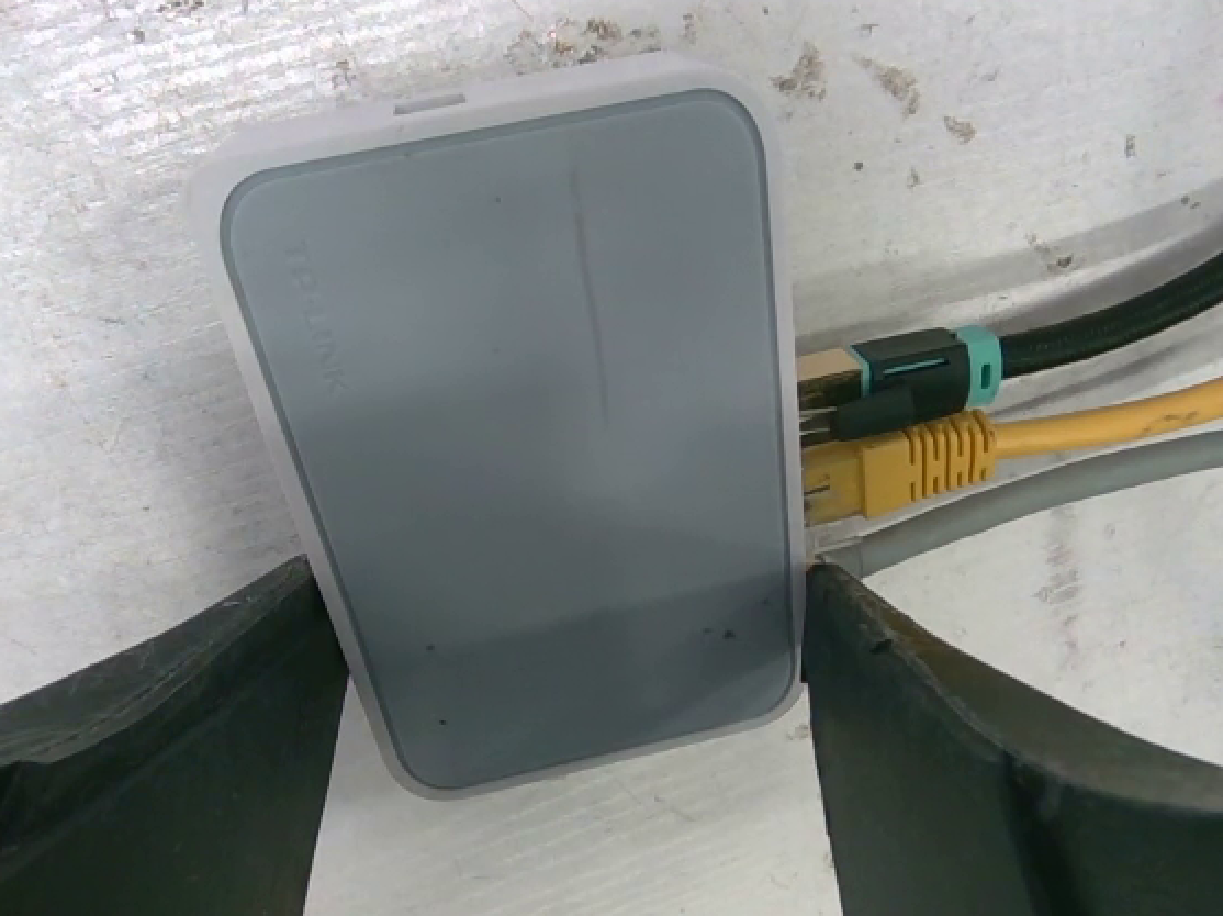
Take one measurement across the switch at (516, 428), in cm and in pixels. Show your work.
Physical size ~ 6.8 cm
Endpoints: (280, 478), (796, 371)
Size in the image = sqrt((796 - 280)**2 + (478 - 371)**2) = 527 px
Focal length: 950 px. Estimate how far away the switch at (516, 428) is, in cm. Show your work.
Distance = focal length * physical size / size in the image = 950 * 6.8 / 527 = 12.3 cm
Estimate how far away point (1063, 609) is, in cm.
19.5
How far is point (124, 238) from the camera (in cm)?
13.7
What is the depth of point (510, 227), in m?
0.109
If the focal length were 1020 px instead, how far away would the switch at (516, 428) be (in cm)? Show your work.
Distance = focal length * physical size / size in the image = 1020 * 6.8 / 527 = 13.2 cm
